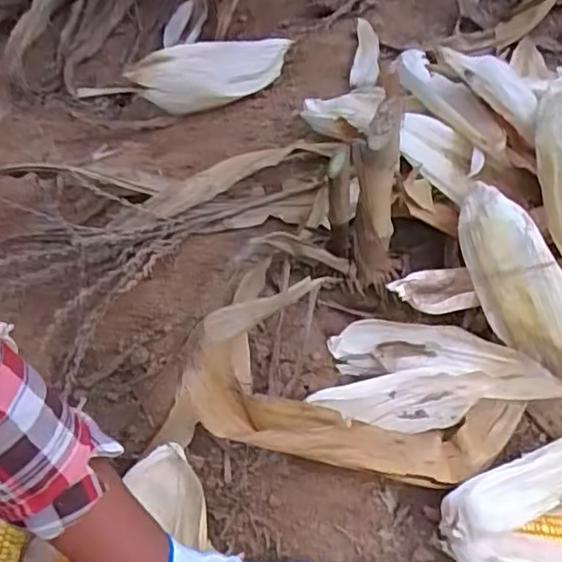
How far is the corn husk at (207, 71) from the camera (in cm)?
88.3
